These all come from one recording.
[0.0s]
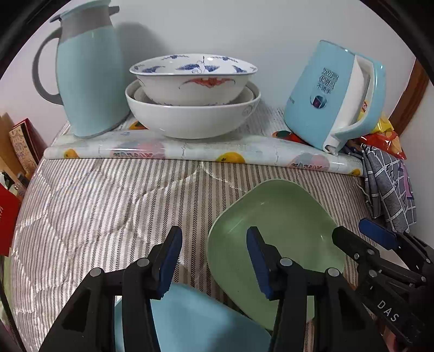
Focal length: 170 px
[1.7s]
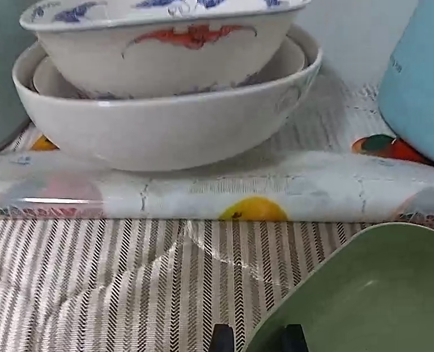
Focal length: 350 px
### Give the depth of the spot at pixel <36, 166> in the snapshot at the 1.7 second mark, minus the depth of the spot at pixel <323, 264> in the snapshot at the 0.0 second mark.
6.0 cm.

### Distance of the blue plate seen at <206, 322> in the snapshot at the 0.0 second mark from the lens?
Approximately 9.6 cm.

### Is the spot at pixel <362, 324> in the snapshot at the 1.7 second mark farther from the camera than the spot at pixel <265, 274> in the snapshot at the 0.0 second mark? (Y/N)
Y.

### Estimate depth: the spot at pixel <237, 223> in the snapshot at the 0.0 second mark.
Approximately 17.1 cm.

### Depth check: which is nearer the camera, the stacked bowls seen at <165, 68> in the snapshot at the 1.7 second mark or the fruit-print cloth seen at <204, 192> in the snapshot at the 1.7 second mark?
The stacked bowls.

